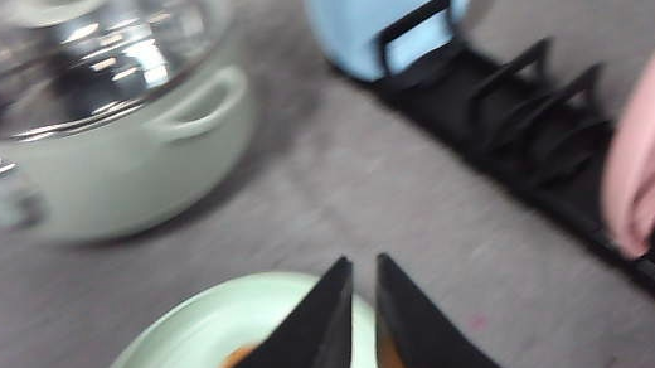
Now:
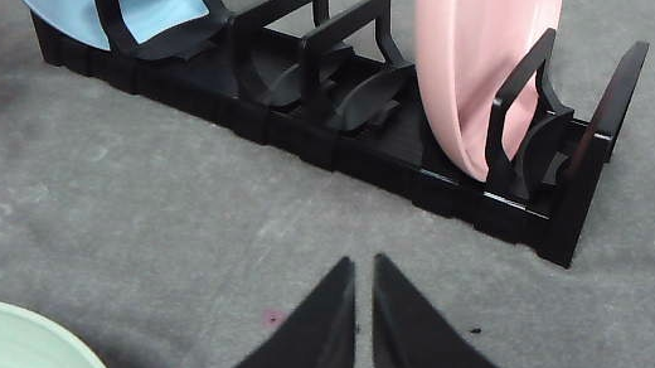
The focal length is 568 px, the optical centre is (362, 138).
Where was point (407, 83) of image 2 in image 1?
[603, 134]
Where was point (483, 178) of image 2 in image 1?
[641, 249]
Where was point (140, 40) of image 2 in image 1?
[398, 71]
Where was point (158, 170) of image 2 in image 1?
[409, 187]
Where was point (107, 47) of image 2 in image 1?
[375, 79]
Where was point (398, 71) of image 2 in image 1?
[598, 125]
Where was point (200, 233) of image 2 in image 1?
[436, 245]
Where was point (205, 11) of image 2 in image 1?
[448, 39]
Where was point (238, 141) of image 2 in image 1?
[464, 167]
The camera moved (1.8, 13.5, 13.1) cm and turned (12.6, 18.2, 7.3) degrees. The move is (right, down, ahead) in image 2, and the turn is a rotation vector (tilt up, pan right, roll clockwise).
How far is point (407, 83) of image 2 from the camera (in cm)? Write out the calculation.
Match in image 1: (603, 134)
Lens distortion: small
With the camera's turn undone = (603, 134) rotated by (-12.6, -18.2, -7.3) degrees = (417, 239)
Shift in y = 239 - 83 = 156 px
Pixels from centre = 239 - 138 = 101 px
Depth = (focal length × move down - pixels from centre × move ahead) / shift = (568 × 13.5 - 101 × 13.1) / 156 = (7668 - 1323.1) / 156 = 6344.9 / 156 = 40.7 cm
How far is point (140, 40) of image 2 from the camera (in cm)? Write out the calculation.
Match in image 1: (398, 71)
Lens distortion: small
With the camera's turn undone = (398, 71) rotated by (-12.6, -18.2, -7.3) degrees = (213, 205)
Shift in y = 205 - 40 = 165 px
Pixels from centre = 205 - 138 = 67 px
Depth = (focal length × move down - pixels from centre × move ahead) / shift = (568 × 13.5 - 67 × 13.1) / 165 = (7668 - 877.7) / 165 = 6790.3 / 165 = 41.2 cm
